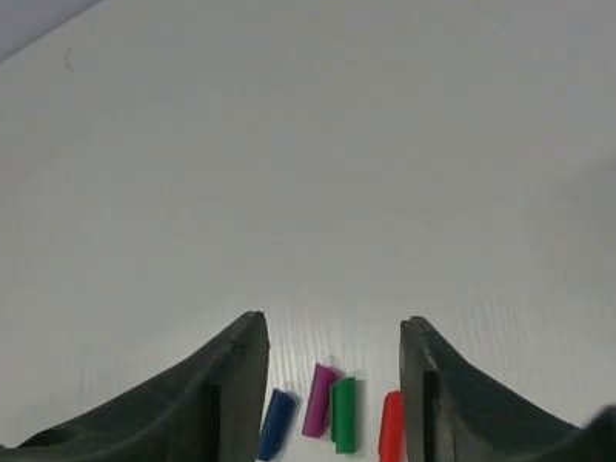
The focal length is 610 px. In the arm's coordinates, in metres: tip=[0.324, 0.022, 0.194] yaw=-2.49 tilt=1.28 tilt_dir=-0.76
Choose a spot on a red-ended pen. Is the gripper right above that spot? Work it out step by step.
Red-ended pen: pixel (391, 430)
Where the gripper would land: (521, 402)
Gap right in the picture ≈ -0.067 m
Gap up in the picture ≈ -0.012 m
Picture right, in the arm's axes = (cos(yaw), sin(yaw)) = (cos(-2.49), sin(-2.49)) = (-0.795, -0.606)
Picture up, in the arm's axes = (-sin(yaw), cos(yaw)) = (0.606, -0.795)
Move = gap right × picture right + gap up × picture up = -0.067 × (-0.795, -0.606) + (-0.012) × (0.606, -0.795) = (0.046, 0.050) m
Goal = tip + move = (0.324, 0.022) + (0.046, 0.050) = (0.370, 0.072) m
Length of the move = √(0.046² + 0.050²) = 0.068 m
Lined up (within 0.02 m)? 0.068 ≥ 0.02, so no
